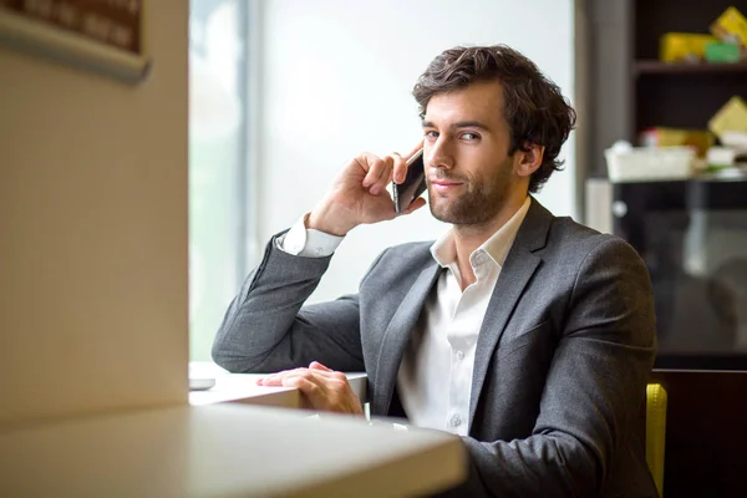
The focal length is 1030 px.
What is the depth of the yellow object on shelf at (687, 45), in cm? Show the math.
Opposite edges: (659, 39), (716, 39)
Real span ≈ 19.1 cm
Span in pixels = 716 - 659 = 57 px
Depth = focal length * real span / span in pixels = 1030 * 19.1 / 57 = 345.1 cm
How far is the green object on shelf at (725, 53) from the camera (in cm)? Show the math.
Opposite edges: (704, 52), (741, 52)
Real span ≈ 12.0 cm
Span in pixels = 741 - 704 = 37 px
Depth = focal length * real span / span in pixels = 1030 * 12.0 / 37 = 334.1 cm
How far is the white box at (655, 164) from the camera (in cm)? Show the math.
Opposite edges: (606, 162), (696, 158)
Real span ≈ 27.4 cm
Span in pixels = sqrt((696 - 606)^2 + (162 - 158)^2) = 90 px
Depth = focal length * real span / span in pixels = 1030 * 27.4 / 90 = 313.6 cm
